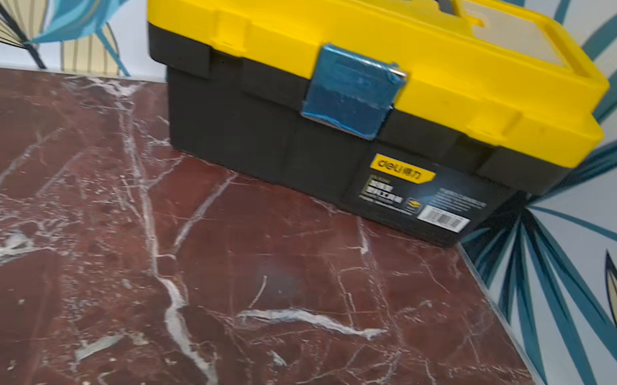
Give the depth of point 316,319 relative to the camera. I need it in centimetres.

about 29.0 centimetres

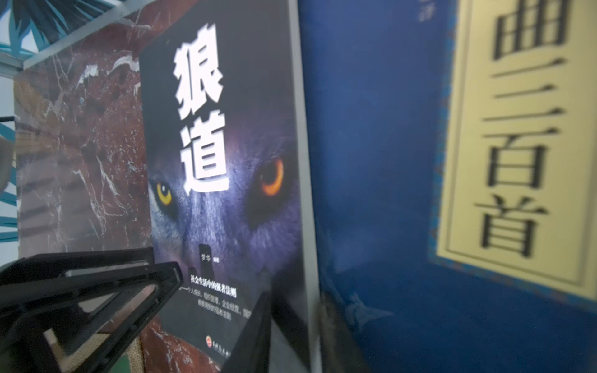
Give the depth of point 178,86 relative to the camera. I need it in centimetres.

about 14.2 centimetres

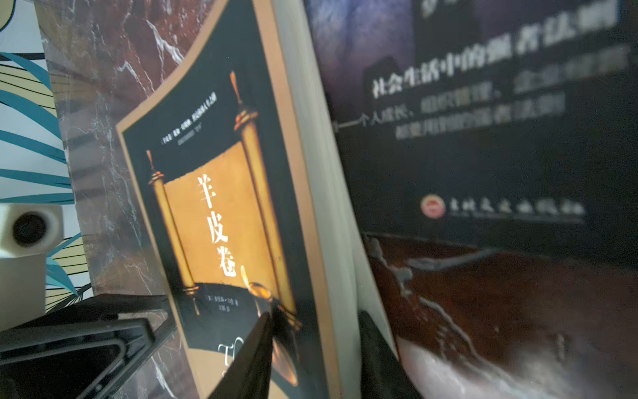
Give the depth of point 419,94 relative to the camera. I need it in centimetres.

about 6.3 centimetres

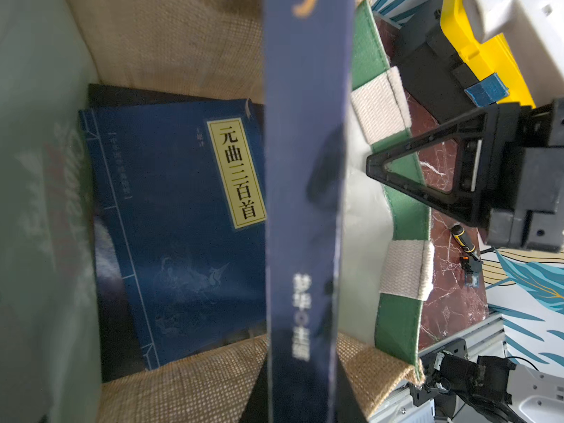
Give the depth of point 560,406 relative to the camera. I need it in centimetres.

about 27.9 centimetres

